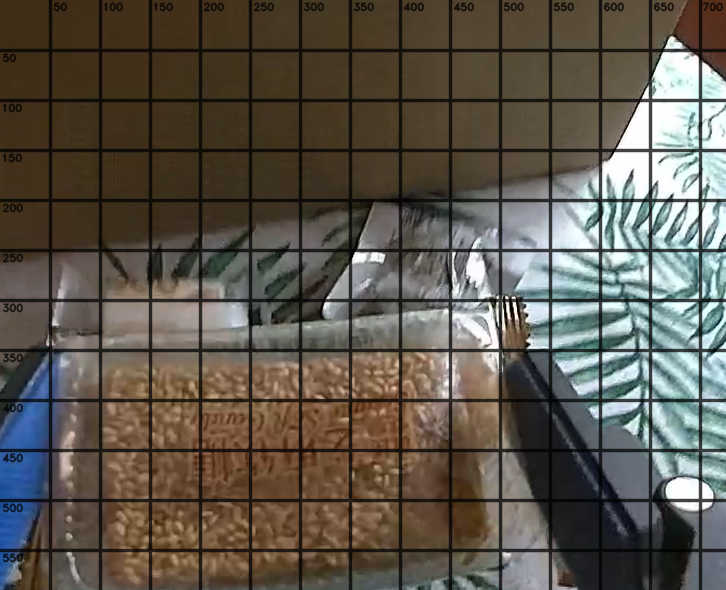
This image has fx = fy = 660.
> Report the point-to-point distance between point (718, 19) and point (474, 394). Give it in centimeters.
143.8 cm
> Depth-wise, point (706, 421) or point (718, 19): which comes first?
Point (706, 421)
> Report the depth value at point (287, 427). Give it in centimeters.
11.2 cm
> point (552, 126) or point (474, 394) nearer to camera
Point (474, 394)
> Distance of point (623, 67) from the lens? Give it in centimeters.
26.0 cm
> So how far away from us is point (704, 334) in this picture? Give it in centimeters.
25.6 cm
